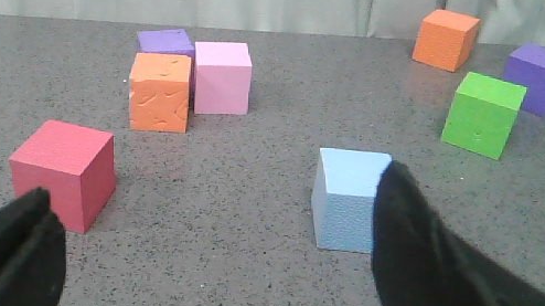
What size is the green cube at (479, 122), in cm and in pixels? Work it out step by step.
Physical size ≈ 8.0 cm
Edges: (470, 149), (495, 79)
Size in pixels = sqrt((495 - 470)^2 + (149 - 79)^2) = 74 px
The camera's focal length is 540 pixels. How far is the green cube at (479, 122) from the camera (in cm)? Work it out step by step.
Distance from the camera = focal length * physical size / size in pixels = 540 * 8.0 / 74 = 58.4 cm
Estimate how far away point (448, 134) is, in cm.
58.4
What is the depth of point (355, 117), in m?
0.623
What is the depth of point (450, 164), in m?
0.555
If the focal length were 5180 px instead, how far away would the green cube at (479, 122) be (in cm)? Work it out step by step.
Distance from the camera = focal length * physical size / size in pixels = 5180 * 8.0 / 74 = 560.0 cm
